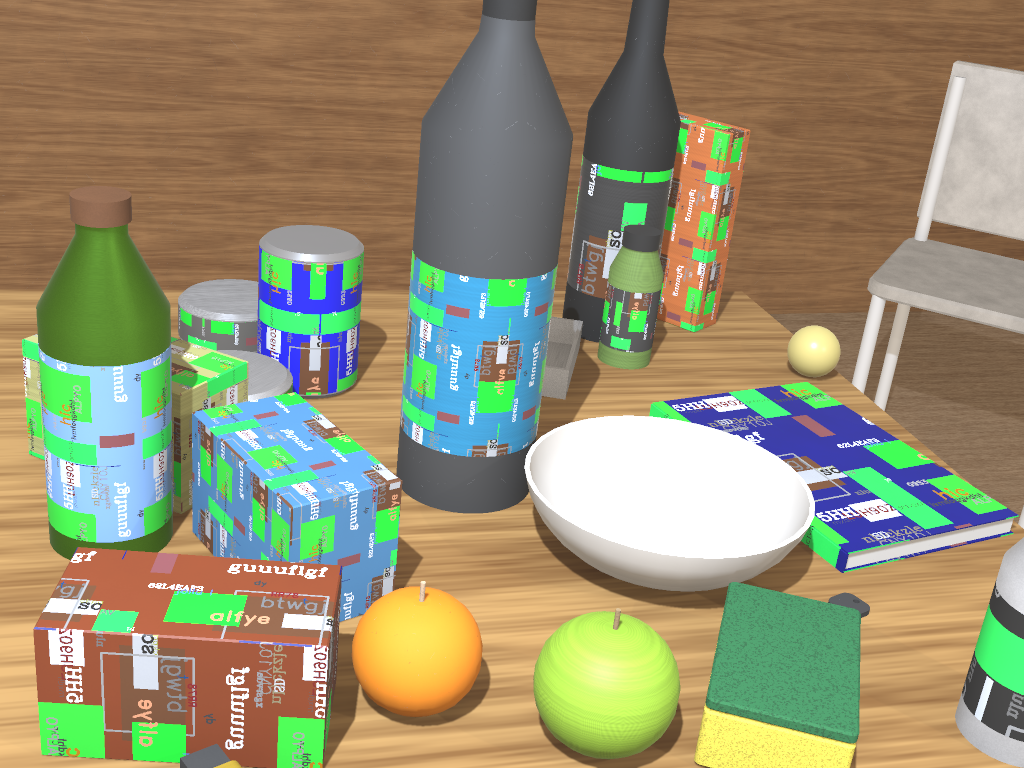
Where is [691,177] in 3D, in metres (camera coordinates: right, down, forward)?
(0.153, -0.176, 1.067)

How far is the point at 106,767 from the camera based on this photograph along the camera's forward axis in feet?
1.79

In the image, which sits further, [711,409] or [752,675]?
[711,409]

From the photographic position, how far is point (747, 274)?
3.53 metres

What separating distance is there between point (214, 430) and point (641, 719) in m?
0.28

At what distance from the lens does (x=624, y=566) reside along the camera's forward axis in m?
0.68

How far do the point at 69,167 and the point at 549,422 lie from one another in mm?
2277

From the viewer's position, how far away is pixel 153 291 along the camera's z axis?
653 mm

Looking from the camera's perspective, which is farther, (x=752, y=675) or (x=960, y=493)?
(x=960, y=493)

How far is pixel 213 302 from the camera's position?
0.96m

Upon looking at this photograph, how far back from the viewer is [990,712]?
610 millimetres

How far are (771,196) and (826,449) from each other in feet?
8.75

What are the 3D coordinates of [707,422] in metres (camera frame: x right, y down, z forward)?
(0.141, 0.028, 0.903)

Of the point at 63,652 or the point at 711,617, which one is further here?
the point at 711,617

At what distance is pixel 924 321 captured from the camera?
145.06 inches

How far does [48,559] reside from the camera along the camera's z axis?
0.69 metres

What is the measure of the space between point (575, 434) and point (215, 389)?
0.739ft
